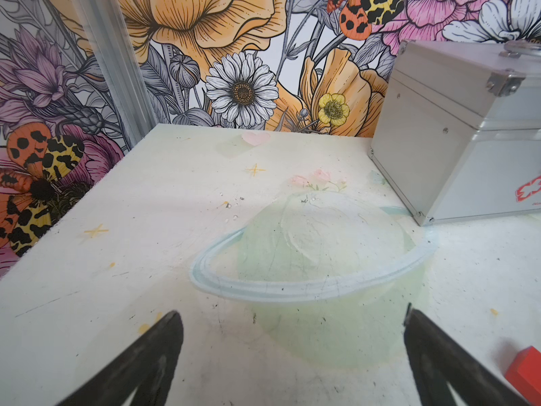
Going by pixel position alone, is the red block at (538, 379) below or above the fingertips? below
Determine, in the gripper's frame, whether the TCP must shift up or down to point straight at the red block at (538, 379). down
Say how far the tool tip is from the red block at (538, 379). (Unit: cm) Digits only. 19.8
